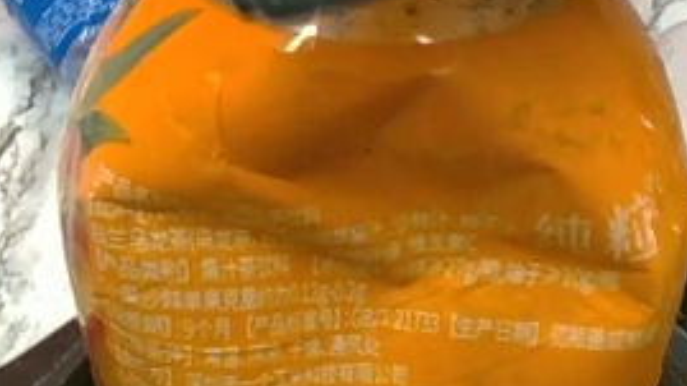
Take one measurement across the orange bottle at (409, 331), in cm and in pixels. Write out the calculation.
True size ≈ 5.4 cm
Edge pixels: (85, 319), (664, 342)
Size in pixels = sqrt((664 - 85)^2 + (342 - 319)^2) = 579 px
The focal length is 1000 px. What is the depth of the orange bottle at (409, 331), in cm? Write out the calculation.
Distance from the camera = focal length * true size / size in pixels = 1000 * 5.4 / 579 = 9.3 cm
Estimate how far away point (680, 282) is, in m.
0.092
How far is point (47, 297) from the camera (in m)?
0.418
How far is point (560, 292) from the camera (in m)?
0.088
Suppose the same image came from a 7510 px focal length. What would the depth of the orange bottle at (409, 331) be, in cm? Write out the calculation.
Distance from the camera = focal length * true size / size in pixels = 7510 * 5.4 / 579 = 70.0 cm
